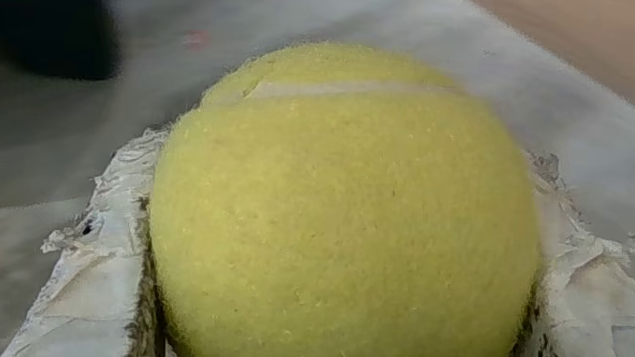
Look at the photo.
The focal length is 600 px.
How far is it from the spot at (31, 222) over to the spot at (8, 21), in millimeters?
407
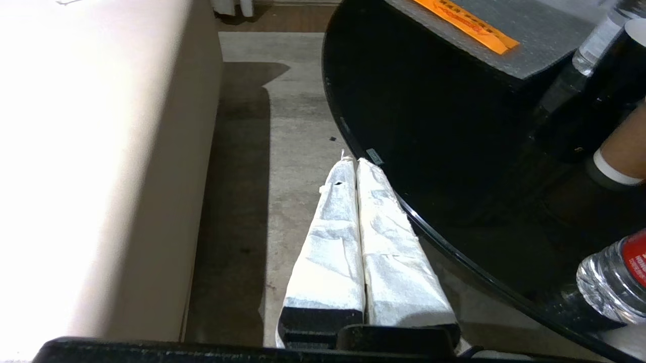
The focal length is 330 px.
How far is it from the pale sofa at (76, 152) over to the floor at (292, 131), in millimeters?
663
